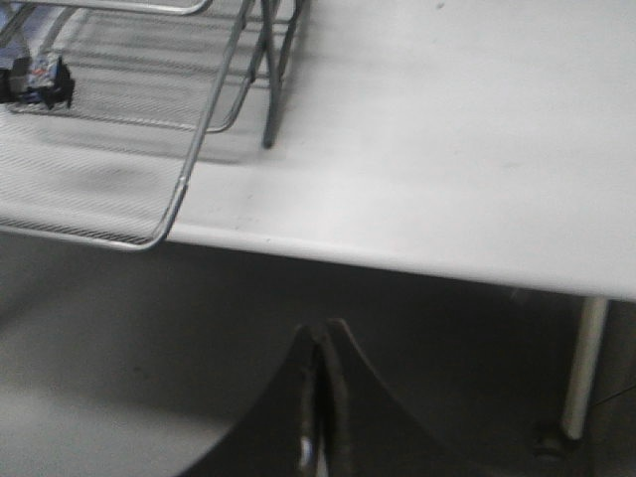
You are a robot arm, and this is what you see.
**Question:** Check which of the spot at pixel (419, 230) and the spot at pixel (302, 292) is farther from the camera.
**Answer:** the spot at pixel (302, 292)

**Question:** depth from camera for the point located at (35, 79)
**Answer:** 0.384 m

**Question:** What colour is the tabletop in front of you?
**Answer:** The tabletop is white.

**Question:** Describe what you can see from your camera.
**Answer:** A mostly bare white tabletop with a metal mesh rack at its left side holding a small dark object, with a gray floor below and the dark gripper at the bottom of the view.

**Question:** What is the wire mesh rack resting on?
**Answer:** The white tabletop

